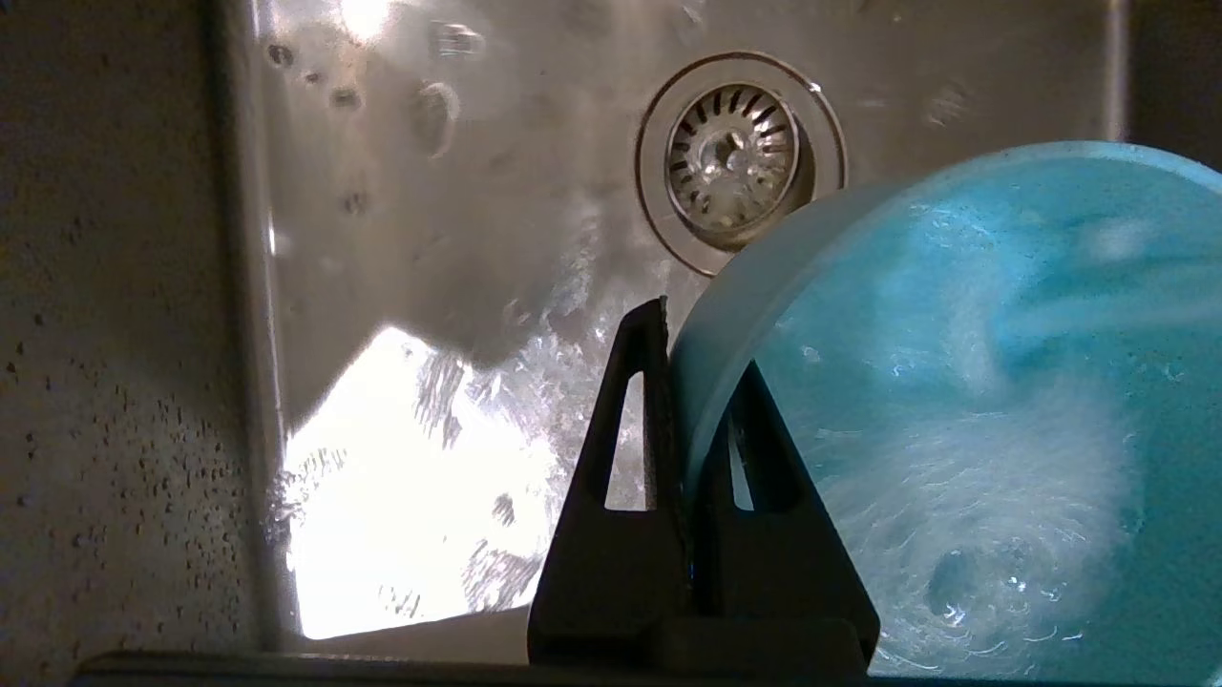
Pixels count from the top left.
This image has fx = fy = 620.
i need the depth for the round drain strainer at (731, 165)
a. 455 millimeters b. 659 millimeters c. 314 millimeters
c.
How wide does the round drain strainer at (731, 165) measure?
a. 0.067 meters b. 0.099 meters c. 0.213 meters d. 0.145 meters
a.
